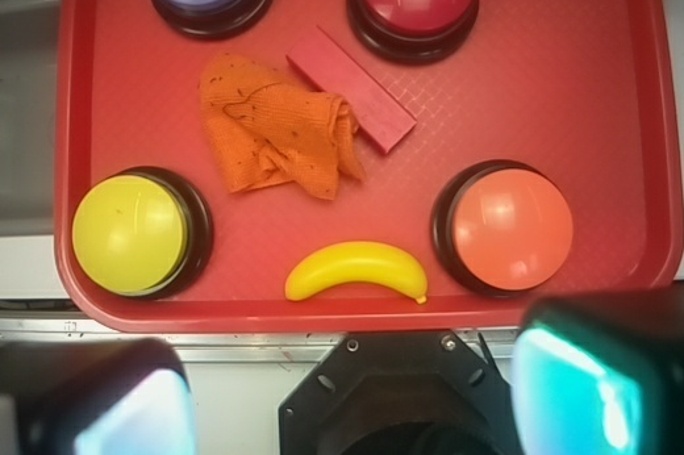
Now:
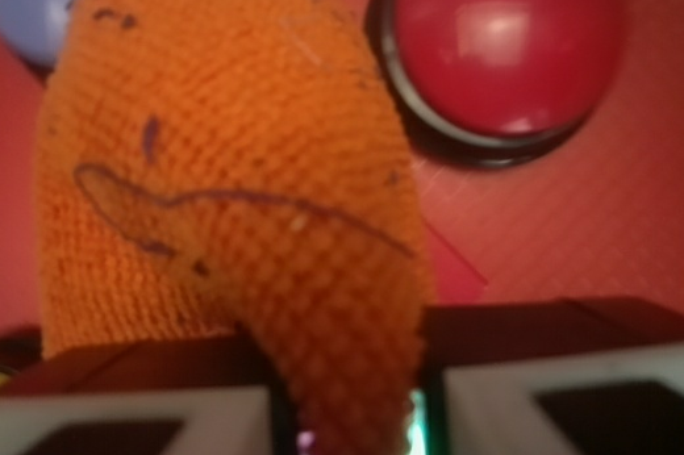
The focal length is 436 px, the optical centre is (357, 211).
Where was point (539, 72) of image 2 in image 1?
[437, 8]
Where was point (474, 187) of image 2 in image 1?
[416, 82]
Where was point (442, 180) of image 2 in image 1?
[398, 79]
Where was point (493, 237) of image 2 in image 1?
[430, 109]
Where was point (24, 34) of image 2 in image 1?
[179, 3]
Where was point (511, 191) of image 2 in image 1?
[437, 83]
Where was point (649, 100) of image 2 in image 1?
[512, 31]
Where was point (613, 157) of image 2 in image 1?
[494, 62]
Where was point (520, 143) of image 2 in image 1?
[433, 48]
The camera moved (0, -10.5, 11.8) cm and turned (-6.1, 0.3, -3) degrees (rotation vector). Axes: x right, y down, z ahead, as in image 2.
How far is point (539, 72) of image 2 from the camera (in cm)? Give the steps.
Match in image 1: (437, 8)
Lens distortion: small
Corrected for the turn = (437, 8) rotated by (6.1, -0.3, 3) degrees = (452, -47)
Parallax in y = -47 - 72 = -119 px
Pixels from centre = -47 - 211 = -258 px
Depth = (focal length · move down - pixels from centre · move ahead) / parallax = (436 · (-10.5) - (-258) · 11.8) / (-119) = (-4578 - (-3044.4)) / (-119) = -1533.6 / (-119) = 12.9 cm
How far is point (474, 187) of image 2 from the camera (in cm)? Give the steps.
Match in image 1: (416, 82)
Lens distortion: small
Corrected for the turn = (416, 82) rotated by (6.1, -0.3, 3) degrees = (424, 33)
Parallax in y = 33 - 187 = -154 px
Pixels from centre = 33 - 211 = -178 px
Depth = (focal length · move down - pixels from centre · move ahead) / parallax = (436 · (-10.5) - (-178) · 11.8) / (-154) = (-4578 - (-2100.4)) / (-154) = -2477.6 / (-154) = 16.1 cm
